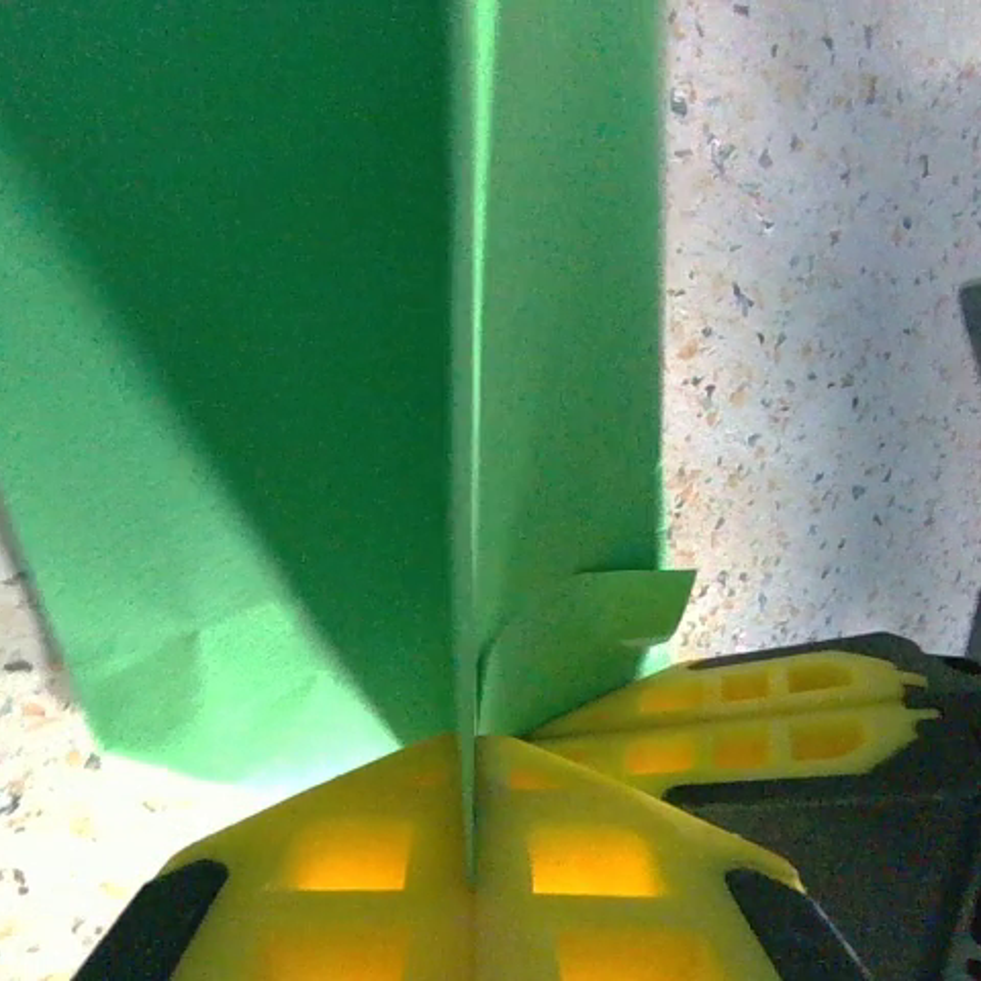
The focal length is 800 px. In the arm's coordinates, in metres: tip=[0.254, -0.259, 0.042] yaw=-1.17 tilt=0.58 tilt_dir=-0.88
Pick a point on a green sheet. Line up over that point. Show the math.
Green sheet: pixel (287, 281)
Going straight down, the gripper lands at: (370, 672)
Offset right in the picture ≈ -0.009 m
Offset up in the picture ≈ 0.056 m
Picture right, in the arm's axes = (cos(yaw), sin(yaw)) = (cos(-1.17), sin(-1.17)) = (0.390, -0.921)
Picture up, in the arm's axes = (-sin(yaw), cos(yaw)) = (0.921, 0.390)
Move = offset right × picture right + offset up × picture up = -0.009 × (0.390, -0.921) + 0.056 × (0.921, 0.390) = (0.048, 0.030) m
New position = tip + move = (0.254, -0.259) + (0.048, 0.030) = (0.302, -0.229) m
Length of the move = √(0.048² + 0.030²) = 0.057 m
Lined up to begin with (within 0.02 m)? 0.057 ≥ 0.02, so no
